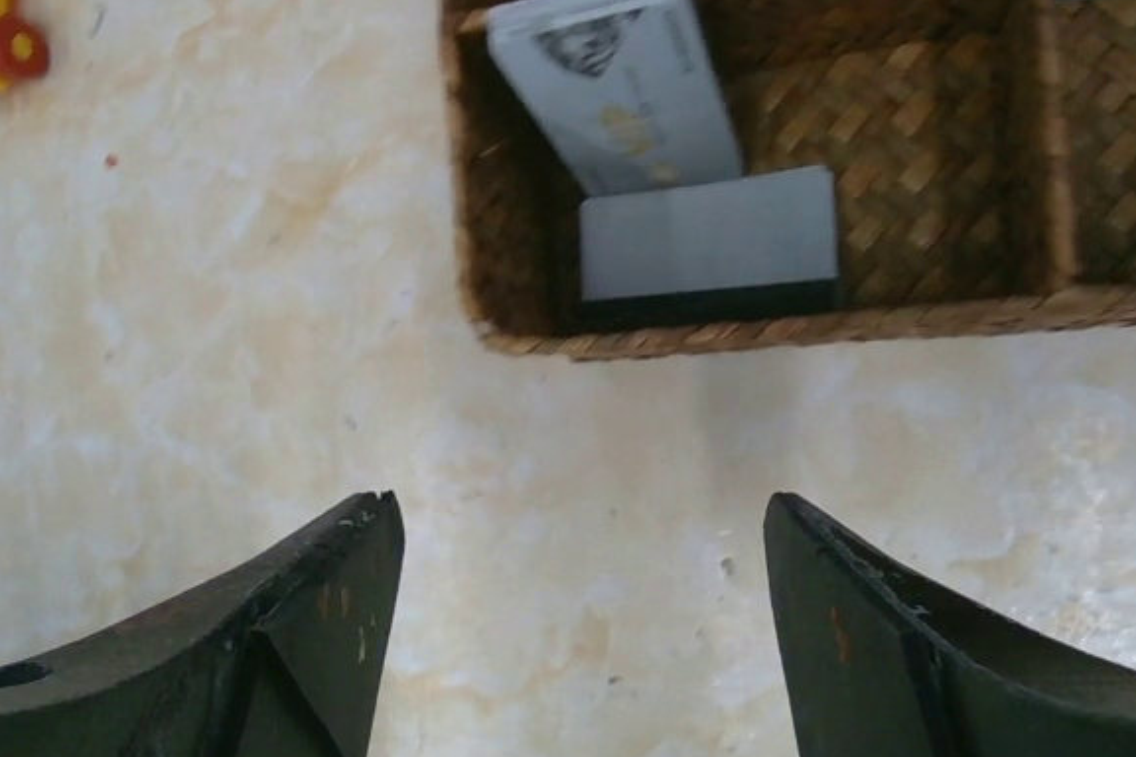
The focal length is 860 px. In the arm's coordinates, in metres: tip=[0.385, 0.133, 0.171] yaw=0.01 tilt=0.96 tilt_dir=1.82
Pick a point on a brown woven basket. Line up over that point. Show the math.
Brown woven basket: pixel (945, 318)
Spot straight below the gripper: (726, 474)
Error right in the image: about 0.066 m
Error up in the image: about 0.041 m
Image right, in the arm's axes = (cos(yaw), sin(yaw)) = (cos(0.01), sin(0.01)) = (1.000, 0.010)
Image up, in the arm's axes = (-sin(yaw), cos(yaw)) = (-0.010, 1.000)
Move = error right * image right + error up * image up = 0.066 * (1.000, 0.010) + 0.041 * (-0.010, 1.000) = (0.066, 0.042) m
Target = tip + move = (0.385, 0.133) + (0.066, 0.042) = (0.451, 0.175) m
Distance to move = sqrt(0.066^2 + 0.042^2) = 0.078 m
Lined up to begin with (within 0.02 m)? 0.078 >= 0.02, so no
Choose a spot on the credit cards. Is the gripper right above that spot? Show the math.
Credit cards: pixel (709, 239)
Spot straight below the gripper: (726, 474)
Error right in the image: about -0.003 m
Error up in the image: about 0.079 m
Image right, in the arm's axes = (cos(yaw), sin(yaw)) = (cos(0.01), sin(0.01)) = (1.000, 0.010)
Image up, in the arm's axes = (-sin(yaw), cos(yaw)) = (-0.010, 1.000)
Move = error right * image right + error up * image up = -0.003 * (1.000, 0.010) + 0.079 * (-0.010, 1.000) = (-0.004, 0.079) m
Target = tip + move = (0.385, 0.133) + (-0.004, 0.079) = (0.381, 0.212) m
Distance to move = sqrt((-0.004)^2 + 0.079^2) = 0.079 m
Lined up (within 0.02 m)? 0.079 >= 0.02, so no
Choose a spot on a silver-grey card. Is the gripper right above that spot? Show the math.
Silver-grey card: pixel (620, 81)
Spot straight below the gripper: (726, 474)
Error right in the image: about -0.018 m
Error up in the image: about 0.113 m
Image right, in the arm's axes = (cos(yaw), sin(yaw)) = (cos(0.01), sin(0.01)) = (1.000, 0.010)
Image up, in the arm's axes = (-sin(yaw), cos(yaw)) = (-0.010, 1.000)
Move = error right * image right + error up * image up = -0.018 * (1.000, 0.010) + 0.113 * (-0.010, 1.000) = (-0.019, 0.113) m
Target = tip + move = (0.385, 0.133) + (-0.019, 0.113) = (0.366, 0.246) m
Distance to move = sqrt((-0.019)^2 + 0.113^2) = 0.115 m
Lined up (within 0.02 m)? 0.115 >= 0.02, so no
